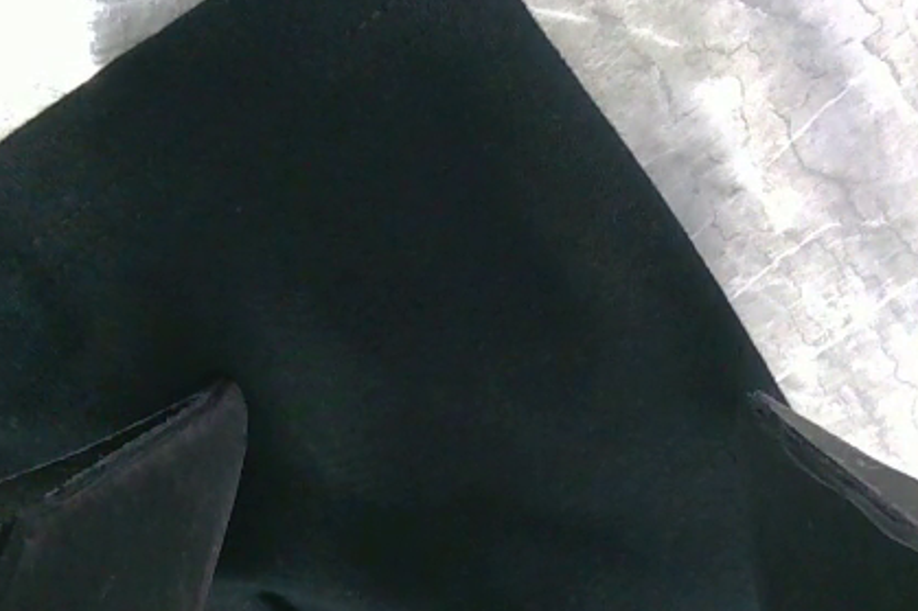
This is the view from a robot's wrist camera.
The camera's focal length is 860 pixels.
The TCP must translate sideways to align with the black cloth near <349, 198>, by 2.2 cm left.
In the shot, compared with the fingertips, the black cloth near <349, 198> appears higher.
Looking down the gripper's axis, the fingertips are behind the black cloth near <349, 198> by 2.1 cm.
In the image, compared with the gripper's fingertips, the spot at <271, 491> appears lower.
